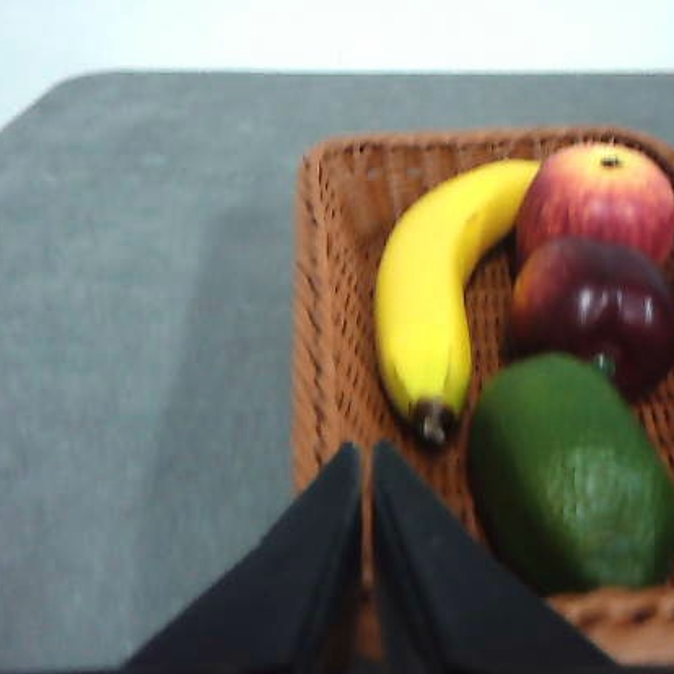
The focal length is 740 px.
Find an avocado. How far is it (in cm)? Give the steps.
Location: (573, 489)
Edges: (484, 524), (650, 441)
Apparent span = √((650 - 484)² + (524 - 441)²) = 186 px
Actual span ≈ 5.5 cm
Distance = focal length × actual span / apparent span = 740 × 5.5 / 186 = 21.9 cm
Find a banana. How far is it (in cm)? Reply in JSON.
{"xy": [443, 235], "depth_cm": 32.8}
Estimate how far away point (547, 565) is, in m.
0.20
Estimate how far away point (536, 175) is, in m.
0.35
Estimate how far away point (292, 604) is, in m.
0.08
